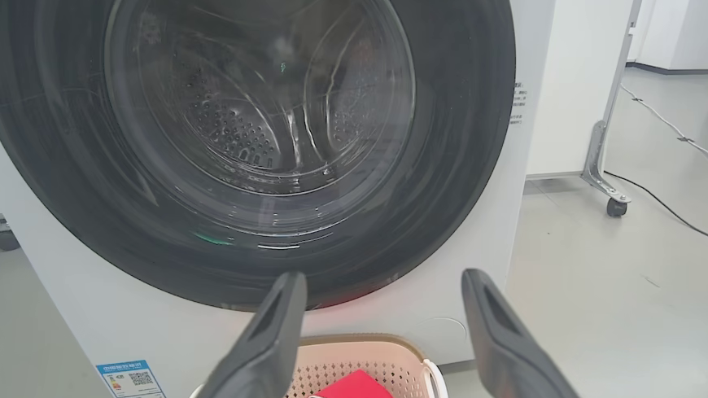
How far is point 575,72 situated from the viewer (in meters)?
1.095

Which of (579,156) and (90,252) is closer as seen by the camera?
(90,252)

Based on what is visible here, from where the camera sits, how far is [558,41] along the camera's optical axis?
105.1cm

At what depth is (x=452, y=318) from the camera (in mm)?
586

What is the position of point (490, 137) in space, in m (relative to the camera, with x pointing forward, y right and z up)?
(0.421, 0.144, 0.064)

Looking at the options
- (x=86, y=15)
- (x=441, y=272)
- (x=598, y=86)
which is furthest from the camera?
(x=598, y=86)

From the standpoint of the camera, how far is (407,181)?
17.80 inches

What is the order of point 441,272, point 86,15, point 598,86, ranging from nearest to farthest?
point 86,15 → point 441,272 → point 598,86

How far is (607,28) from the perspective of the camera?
41.42 inches

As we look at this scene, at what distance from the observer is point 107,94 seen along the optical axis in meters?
0.405

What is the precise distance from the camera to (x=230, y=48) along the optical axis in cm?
44.2

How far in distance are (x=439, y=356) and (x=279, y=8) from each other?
0.538m

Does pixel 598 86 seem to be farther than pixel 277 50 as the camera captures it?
Yes

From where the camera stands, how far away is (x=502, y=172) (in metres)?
0.472

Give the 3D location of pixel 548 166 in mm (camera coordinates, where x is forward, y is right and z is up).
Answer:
(1208, 598, 100)

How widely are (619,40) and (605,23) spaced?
6.8cm

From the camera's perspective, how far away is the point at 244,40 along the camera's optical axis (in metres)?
0.440

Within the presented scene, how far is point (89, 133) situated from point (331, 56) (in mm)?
251

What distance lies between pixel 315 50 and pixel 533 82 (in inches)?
9.27

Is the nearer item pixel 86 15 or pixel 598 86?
pixel 86 15

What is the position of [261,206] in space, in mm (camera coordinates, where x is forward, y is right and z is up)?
(480, -109, -10)

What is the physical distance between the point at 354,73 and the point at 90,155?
277 mm

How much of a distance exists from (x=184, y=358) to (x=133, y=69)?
373 mm
